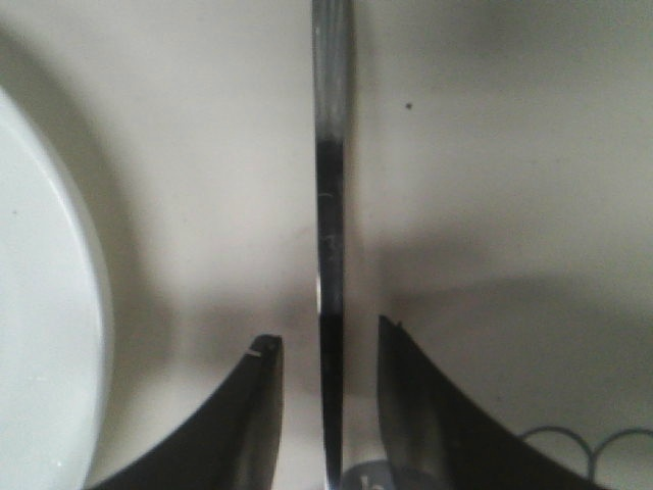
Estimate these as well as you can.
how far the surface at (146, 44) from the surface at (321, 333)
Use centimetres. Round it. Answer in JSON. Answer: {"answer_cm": 9}
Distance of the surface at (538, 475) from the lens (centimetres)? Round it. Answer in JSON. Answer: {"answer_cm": 6}
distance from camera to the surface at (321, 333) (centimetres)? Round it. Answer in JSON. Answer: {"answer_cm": 14}
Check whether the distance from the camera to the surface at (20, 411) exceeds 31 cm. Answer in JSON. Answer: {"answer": false}
